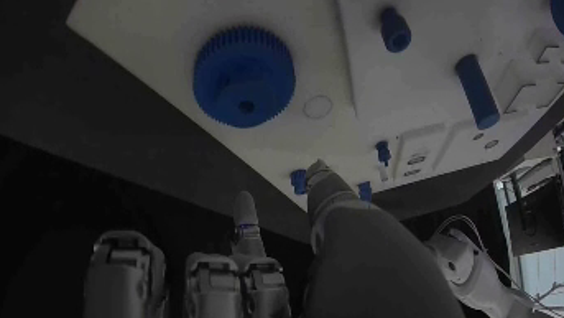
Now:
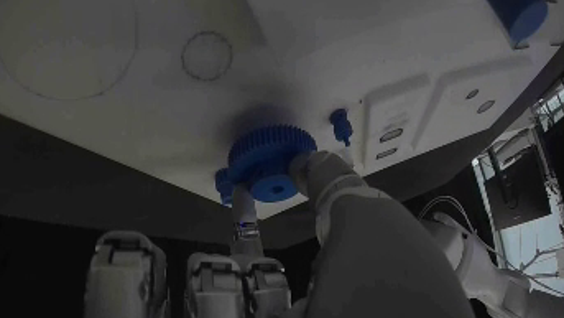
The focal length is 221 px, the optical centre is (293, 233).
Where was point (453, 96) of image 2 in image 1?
[463, 137]
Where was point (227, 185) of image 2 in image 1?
[301, 182]
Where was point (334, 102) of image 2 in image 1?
[379, 137]
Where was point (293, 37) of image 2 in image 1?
[369, 110]
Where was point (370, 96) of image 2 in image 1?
[404, 135]
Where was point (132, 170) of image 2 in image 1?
[238, 160]
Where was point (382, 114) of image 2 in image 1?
[411, 146]
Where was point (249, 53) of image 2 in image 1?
[339, 108]
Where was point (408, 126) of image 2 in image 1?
[430, 155]
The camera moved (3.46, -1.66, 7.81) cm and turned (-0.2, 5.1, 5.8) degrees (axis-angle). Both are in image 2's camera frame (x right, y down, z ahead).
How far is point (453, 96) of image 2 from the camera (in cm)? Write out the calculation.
Match in image 1: (463, 137)
Lens distortion: too large to triangulate
Depth ≈ 14.7 cm
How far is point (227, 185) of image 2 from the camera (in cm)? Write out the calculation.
Match in image 1: (301, 182)
Lens distortion: too large to triangulate
Depth ≈ 17.1 cm
